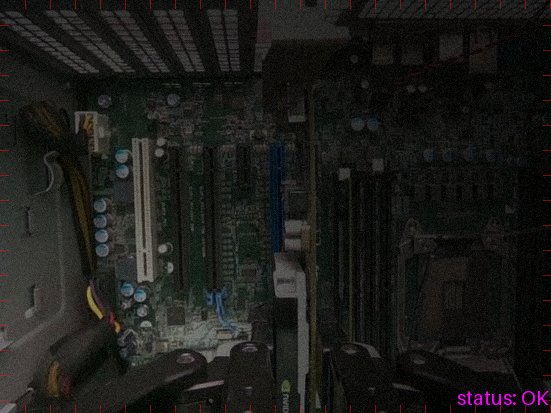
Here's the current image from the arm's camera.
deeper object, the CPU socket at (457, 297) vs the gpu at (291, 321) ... CPU socket
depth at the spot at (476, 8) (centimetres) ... 19.6
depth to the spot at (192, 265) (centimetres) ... 24.3
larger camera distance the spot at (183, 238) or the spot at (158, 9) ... spot at (183, 238)
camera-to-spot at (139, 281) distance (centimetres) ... 22.7
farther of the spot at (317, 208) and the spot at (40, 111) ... spot at (317, 208)
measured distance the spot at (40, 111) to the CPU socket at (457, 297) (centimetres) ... 26.3
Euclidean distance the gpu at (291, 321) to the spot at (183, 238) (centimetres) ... 12.9
